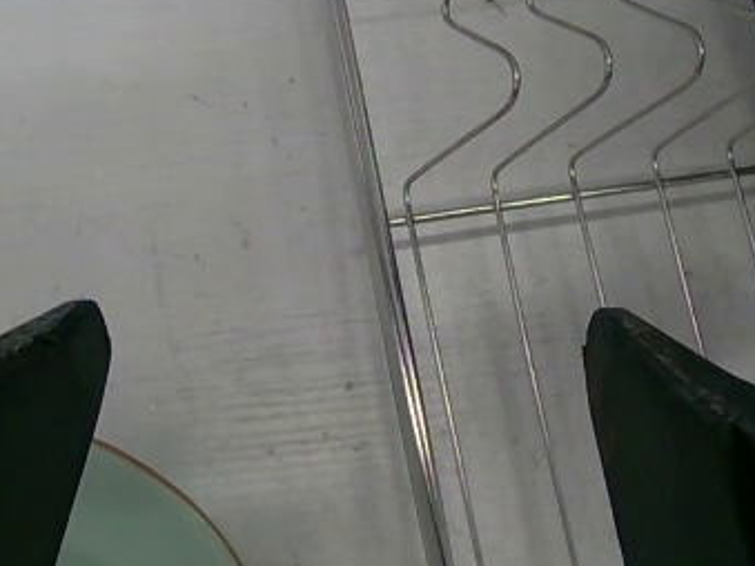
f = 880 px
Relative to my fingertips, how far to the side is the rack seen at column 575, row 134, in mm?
83 mm to the right

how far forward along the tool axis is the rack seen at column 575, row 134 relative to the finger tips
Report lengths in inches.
6 in

